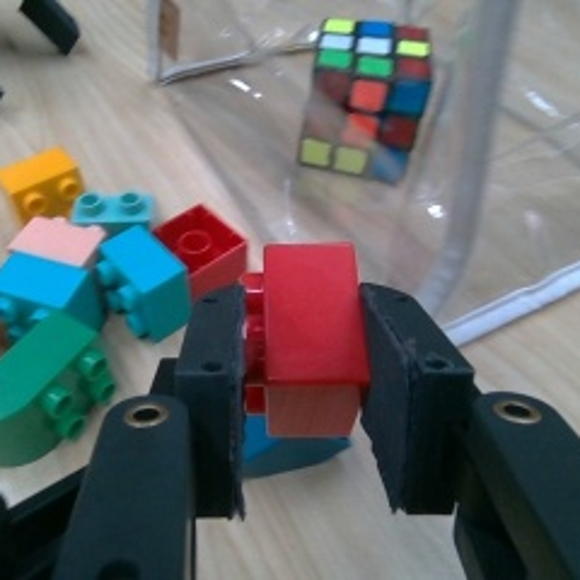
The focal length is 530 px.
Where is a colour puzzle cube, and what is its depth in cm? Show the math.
Location: (373, 54)
Endpoints: (314, 89), (423, 108)
Span in the image = sqrt((423 - 314)^2 + (108 - 89)^2) = 111 px
Real span: about 5.1 cm
Depth = focal length * real span / span in the image = 530 * 5.1 / 111 = 24.4 cm
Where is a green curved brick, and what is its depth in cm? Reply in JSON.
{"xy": [18, 412], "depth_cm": 15.5}
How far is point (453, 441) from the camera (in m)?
0.075
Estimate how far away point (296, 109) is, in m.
0.318
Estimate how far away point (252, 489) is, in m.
0.172
